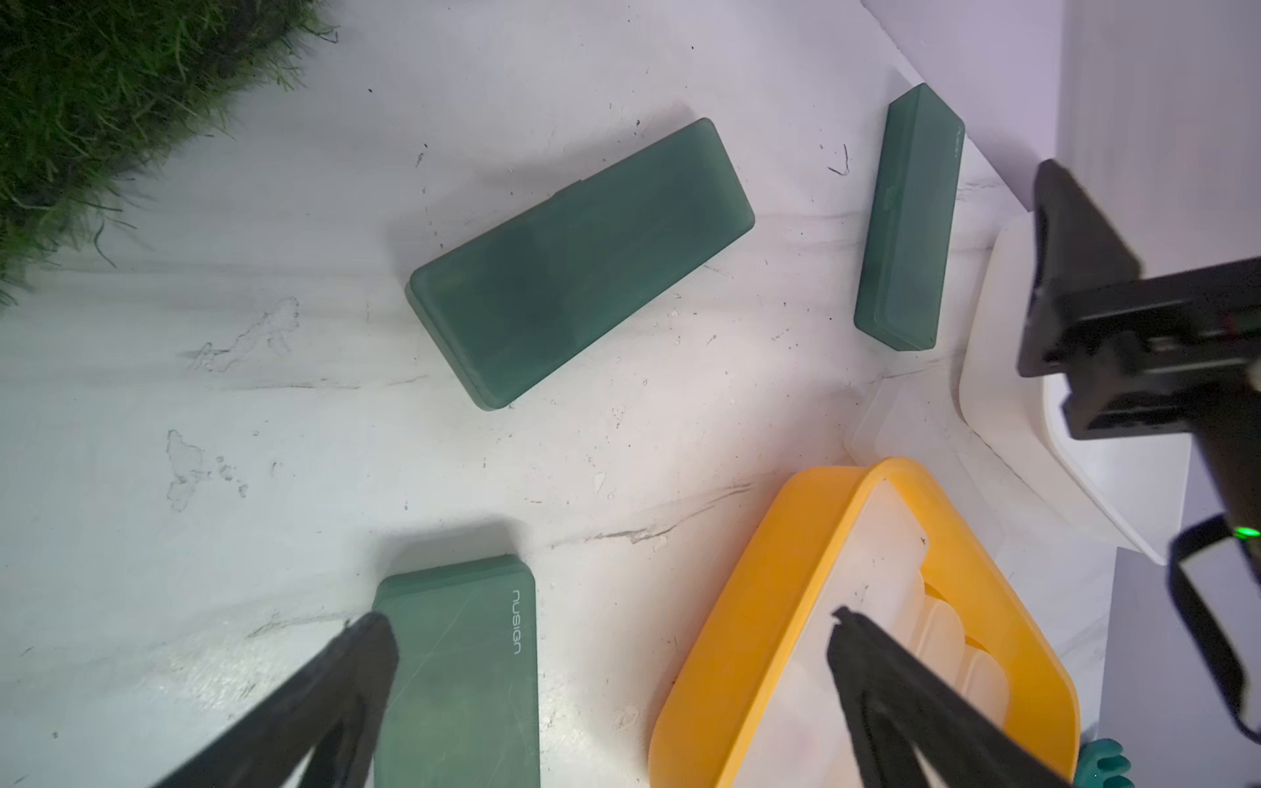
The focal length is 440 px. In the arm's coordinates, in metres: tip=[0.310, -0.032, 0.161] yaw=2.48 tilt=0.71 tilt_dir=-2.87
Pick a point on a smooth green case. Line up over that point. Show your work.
Smooth green case: at (527, 293)
Going straight down, the gripper lands at: (489, 516)
Gap right in the picture ≈ 0.010 m
Gap up in the picture ≈ 0.101 m
Picture right, in the arm's axes = (cos(yaw), sin(yaw)) = (cos(2.48), sin(2.48)) = (-0.789, 0.614)
Picture up, in the arm's axes = (-sin(yaw), cos(yaw)) = (-0.614, -0.789)
Move = gap right × picture right + gap up × picture up = 0.010 × (-0.789, 0.614) + 0.101 × (-0.614, -0.789) = (-0.070, -0.074) m
Goal = tip + move = (0.310, -0.032) + (-0.070, -0.074) = (0.240, -0.106) m
Length of the move = √((-0.070)² + (-0.074)²) = 0.102 m
Already lined up (within 0.02 m)? 0.102 ≥ 0.02, so no
